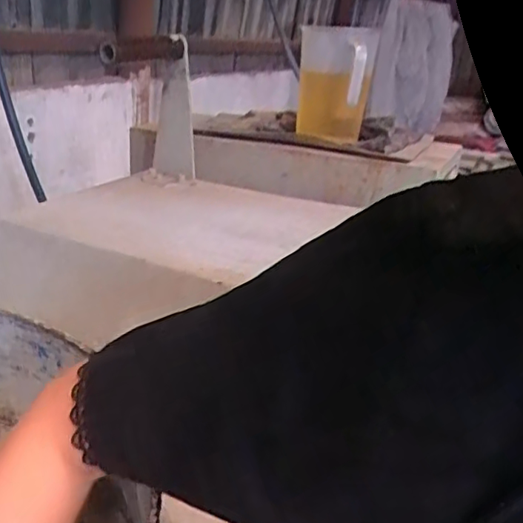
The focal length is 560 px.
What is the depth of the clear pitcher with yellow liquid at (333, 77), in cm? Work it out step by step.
Endpoints: (337, 26), (337, 142)
Real size ≈ 17.0 cm
Size in pixels = 142 - 26 = 116 px
Depth = focal length · real size / size in pixels = 560 · 17.0 / 116 = 82.1 cm
